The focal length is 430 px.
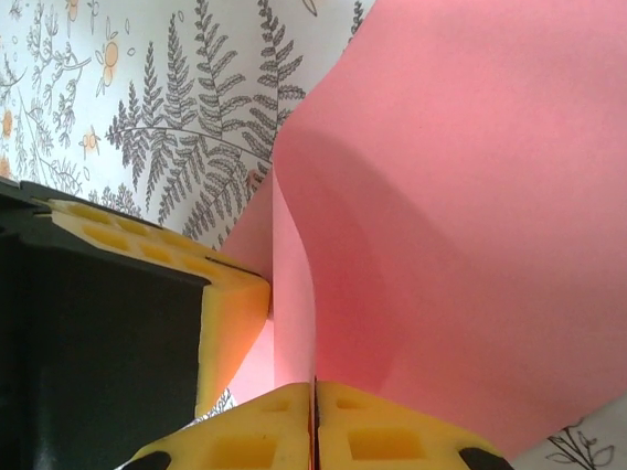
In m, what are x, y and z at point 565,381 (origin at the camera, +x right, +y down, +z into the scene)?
(0.048, 0.028, 0.082)

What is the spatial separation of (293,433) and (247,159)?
9.2cm

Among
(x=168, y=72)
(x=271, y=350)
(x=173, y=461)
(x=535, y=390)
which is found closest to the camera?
(x=173, y=461)

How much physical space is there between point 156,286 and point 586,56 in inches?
3.65

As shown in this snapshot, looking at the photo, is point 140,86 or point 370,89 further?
point 140,86

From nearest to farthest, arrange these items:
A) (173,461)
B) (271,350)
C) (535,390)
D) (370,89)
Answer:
(173,461) < (535,390) < (370,89) < (271,350)

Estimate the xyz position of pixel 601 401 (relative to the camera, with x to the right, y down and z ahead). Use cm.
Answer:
(5.2, 3.0, 7.8)

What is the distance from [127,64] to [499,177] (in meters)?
0.169

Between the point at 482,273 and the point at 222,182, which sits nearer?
the point at 482,273

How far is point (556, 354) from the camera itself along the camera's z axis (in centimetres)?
8.3

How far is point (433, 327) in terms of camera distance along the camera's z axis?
0.099 m

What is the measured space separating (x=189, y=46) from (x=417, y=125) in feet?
0.329

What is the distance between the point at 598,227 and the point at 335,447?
60 mm

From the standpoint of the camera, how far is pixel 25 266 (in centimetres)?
7.6

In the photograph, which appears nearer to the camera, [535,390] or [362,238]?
[535,390]

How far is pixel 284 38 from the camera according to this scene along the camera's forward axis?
126mm

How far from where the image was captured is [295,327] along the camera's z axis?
108 mm

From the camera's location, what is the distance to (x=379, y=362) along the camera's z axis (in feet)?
0.356

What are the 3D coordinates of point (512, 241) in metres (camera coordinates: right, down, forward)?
(0.040, 0.001, 0.087)

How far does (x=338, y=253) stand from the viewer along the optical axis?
0.115 m

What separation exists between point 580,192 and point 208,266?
0.085m

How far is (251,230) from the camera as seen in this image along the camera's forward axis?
0.138 metres

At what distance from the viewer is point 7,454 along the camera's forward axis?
8.8 centimetres
